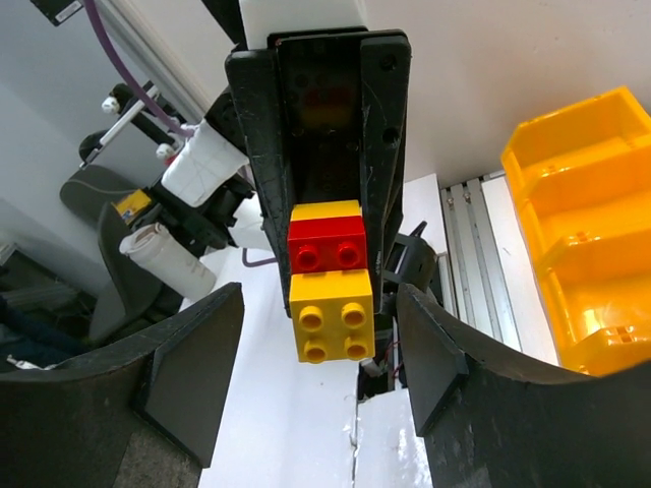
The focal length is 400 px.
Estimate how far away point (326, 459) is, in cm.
51.0
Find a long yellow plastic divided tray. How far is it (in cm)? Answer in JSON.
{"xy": [577, 162], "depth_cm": 50.3}
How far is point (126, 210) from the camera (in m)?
2.497
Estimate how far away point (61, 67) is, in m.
2.124
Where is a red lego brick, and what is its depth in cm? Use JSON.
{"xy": [321, 244], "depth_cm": 16.0}
